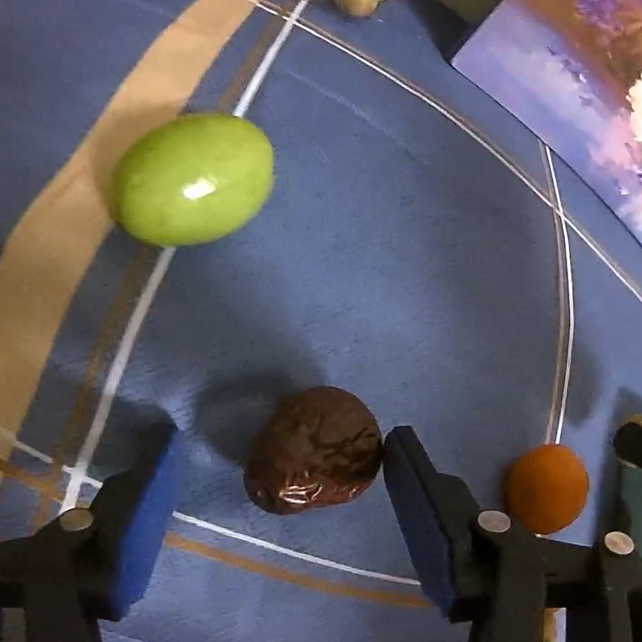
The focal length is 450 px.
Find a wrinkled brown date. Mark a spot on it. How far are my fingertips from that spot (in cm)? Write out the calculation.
Where the fingertips would meet: at (277, 431), depth ≈ 13.1 cm
Wrinkled brown date: at (318, 452), depth ≈ 10.8 cm
Ahead = object depth − fingertip depth = 10.8 − 13.1 = -2.3 cm
Right of the fingertips ≈ 1.0 cm
Down from the fingertips ≈ 0.0 cm
Straight-line distance = √(ahead² + right² + down²) = √((-2.3)² + 1.0² + 0.0²) = 2.5 cm
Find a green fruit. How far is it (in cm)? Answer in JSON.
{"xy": [197, 177], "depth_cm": 11.5}
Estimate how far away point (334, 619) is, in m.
0.123
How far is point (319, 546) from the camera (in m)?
0.129
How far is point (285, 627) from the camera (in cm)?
11.7
